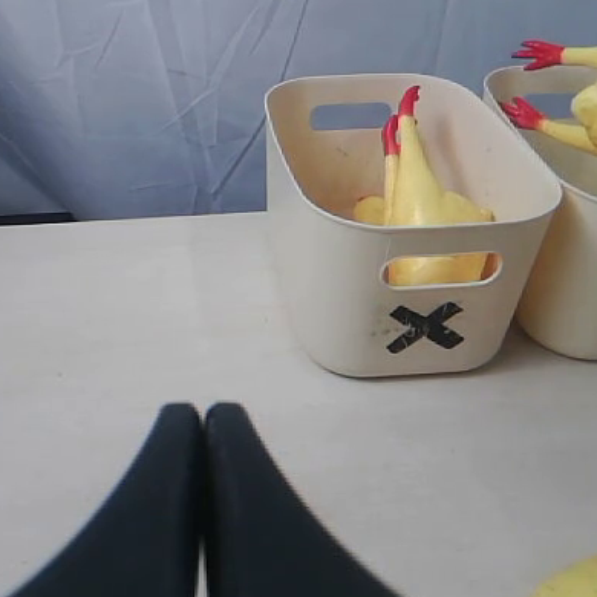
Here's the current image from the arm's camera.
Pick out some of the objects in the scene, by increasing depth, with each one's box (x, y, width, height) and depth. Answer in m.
1. beige plastic bin: [265, 73, 297, 304]; 0.521 m
2. yellow rubber chicken: [354, 86, 140, 200]; 0.574 m

